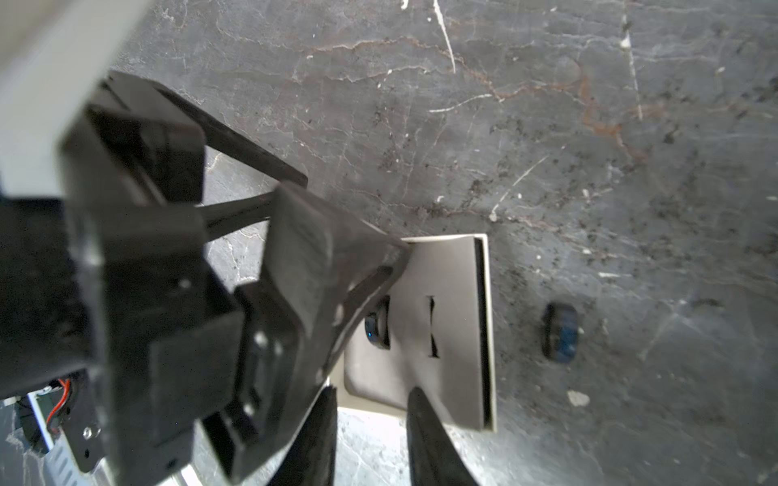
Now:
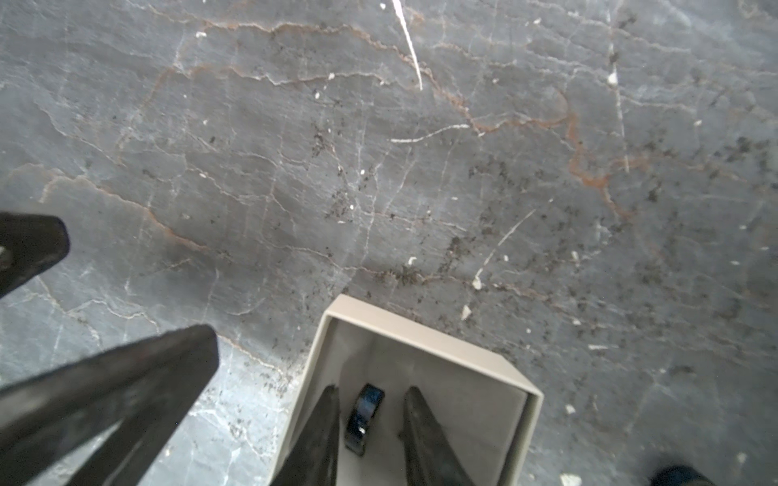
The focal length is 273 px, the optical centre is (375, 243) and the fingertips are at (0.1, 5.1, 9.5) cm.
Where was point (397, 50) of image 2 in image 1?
[438, 47]
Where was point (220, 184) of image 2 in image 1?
[312, 149]
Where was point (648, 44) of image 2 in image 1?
[663, 9]
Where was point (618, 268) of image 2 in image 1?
[631, 204]
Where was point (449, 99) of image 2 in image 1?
[476, 77]
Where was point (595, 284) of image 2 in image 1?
[605, 218]
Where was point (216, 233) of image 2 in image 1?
[307, 181]
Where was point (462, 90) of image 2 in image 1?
[487, 69]
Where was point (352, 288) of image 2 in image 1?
[393, 219]
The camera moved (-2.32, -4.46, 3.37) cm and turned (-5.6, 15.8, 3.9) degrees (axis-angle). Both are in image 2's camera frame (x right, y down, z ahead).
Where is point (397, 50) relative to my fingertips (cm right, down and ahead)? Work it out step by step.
Same point in image 1: (438, 47)
Lens distortion: small
Without the rotation = (438, 47) rotated by (5.6, -15.8, -3.9) degrees = (348, 6)
Shift in x = 348 − 397 = -49 px
Pixels from centre = 348 − 375 = -27 px
Depth = (focal length × move right − pixels from centre × move ahead) / shift = (273 × (-2.32) − (-27) × 3.37) / (-49) = (-633.36 − (-90.99)) / (-49) = -542.37 / (-49) = 11.1 cm
Right of the camera ≈ 0.9 cm
Down from the camera ≈ -7.4 cm
Offset = (right, down, depth) − fingertips = (0.9, -7.4, 11.1) − (0.1, 5.1, 9.5) = (0.8, -12.5, 1.6) cm
Would closing now pinch that exact spot? no
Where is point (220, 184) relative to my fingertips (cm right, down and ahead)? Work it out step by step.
Same point in image 1: (312, 149)
Lens distortion: small, but non-square pixels can throw off triangulation
Depth by eye ≈ 12.0 cm
Right of the camera ≈ -6.8 cm
Down from the camera ≈ -2.4 cm
Offset = (right, down, depth) − fingertips = (-6.8, -2.4, 12.0) − (0.1, 5.1, 9.5) = (-6.9, -7.5, 2.5) cm
Would closing now pinch that exact spot? no
